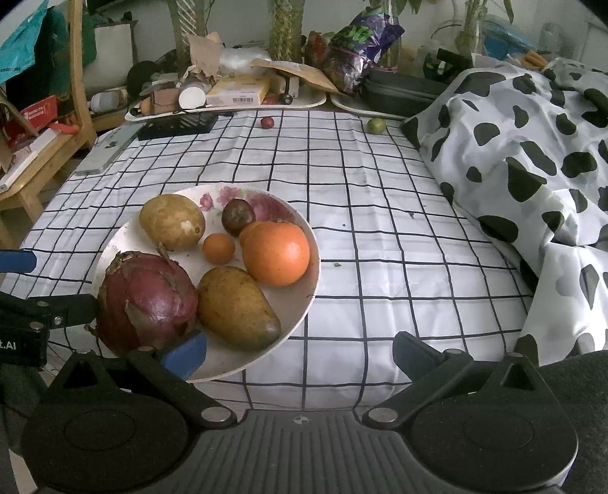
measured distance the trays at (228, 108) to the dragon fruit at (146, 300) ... 42.8 centimeters.
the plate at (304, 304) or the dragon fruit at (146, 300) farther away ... The plate.
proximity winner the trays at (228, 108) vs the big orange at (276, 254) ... The big orange.
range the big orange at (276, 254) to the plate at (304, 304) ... 4.0 centimeters.
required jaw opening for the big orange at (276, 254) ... 5.1 centimeters.
